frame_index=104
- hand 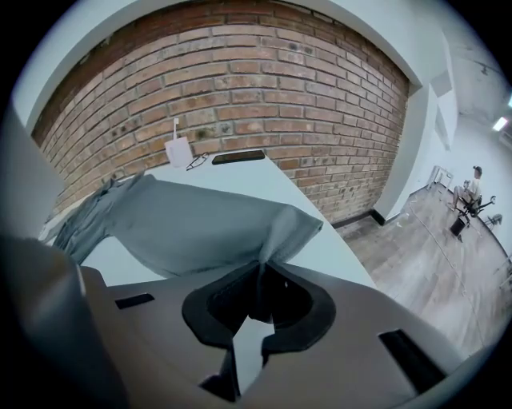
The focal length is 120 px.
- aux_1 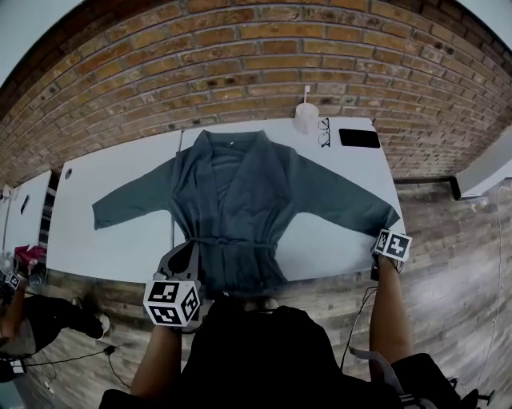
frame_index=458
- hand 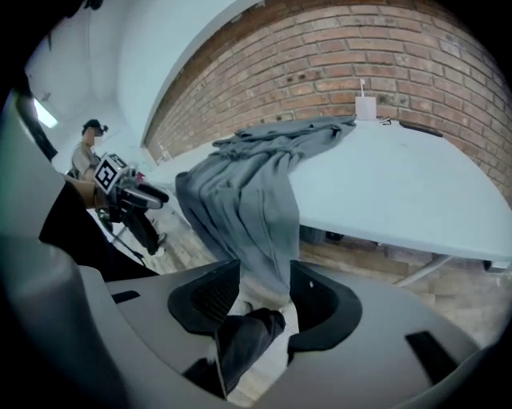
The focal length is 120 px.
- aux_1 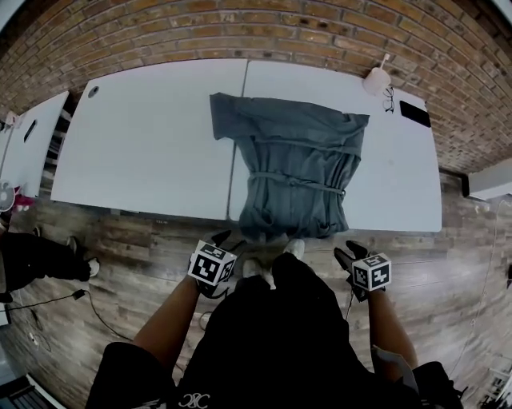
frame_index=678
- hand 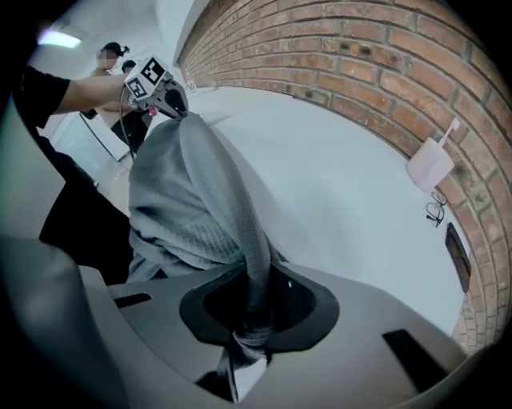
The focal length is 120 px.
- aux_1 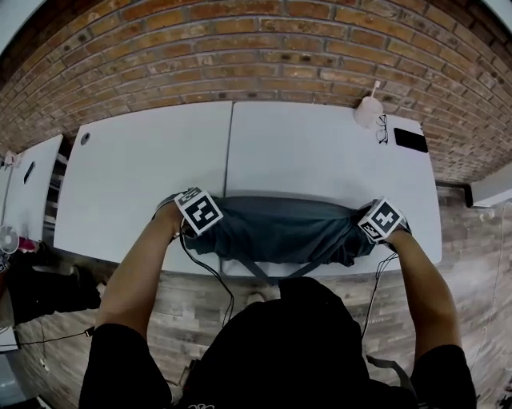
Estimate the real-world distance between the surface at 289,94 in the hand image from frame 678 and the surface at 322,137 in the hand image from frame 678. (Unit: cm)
34.7 cm

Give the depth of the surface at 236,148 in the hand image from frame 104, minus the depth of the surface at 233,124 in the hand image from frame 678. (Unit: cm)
17.8 cm

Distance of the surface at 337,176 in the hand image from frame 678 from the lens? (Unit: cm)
17.5 cm

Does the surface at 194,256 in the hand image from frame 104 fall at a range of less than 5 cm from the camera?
no

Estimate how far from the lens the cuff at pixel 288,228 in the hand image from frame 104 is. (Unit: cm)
14.5 cm

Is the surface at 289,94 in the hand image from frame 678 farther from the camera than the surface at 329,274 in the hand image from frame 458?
yes

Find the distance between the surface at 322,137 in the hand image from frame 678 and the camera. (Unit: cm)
23.4 cm

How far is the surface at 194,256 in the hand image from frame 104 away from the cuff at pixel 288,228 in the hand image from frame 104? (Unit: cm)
12.1 cm

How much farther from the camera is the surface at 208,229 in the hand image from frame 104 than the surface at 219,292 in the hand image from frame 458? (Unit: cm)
8.2 cm

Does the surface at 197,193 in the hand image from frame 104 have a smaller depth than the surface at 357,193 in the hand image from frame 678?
no

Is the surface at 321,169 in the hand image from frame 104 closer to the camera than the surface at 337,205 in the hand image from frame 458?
no

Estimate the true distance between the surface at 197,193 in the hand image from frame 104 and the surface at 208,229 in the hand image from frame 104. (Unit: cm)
9.4 cm

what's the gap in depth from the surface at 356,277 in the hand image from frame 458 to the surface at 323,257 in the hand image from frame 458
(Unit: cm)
68.4 cm

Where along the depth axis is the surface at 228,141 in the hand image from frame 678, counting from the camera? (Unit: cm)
24.7 cm

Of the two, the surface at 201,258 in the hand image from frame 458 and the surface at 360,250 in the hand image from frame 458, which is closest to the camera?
the surface at 360,250 in the hand image from frame 458

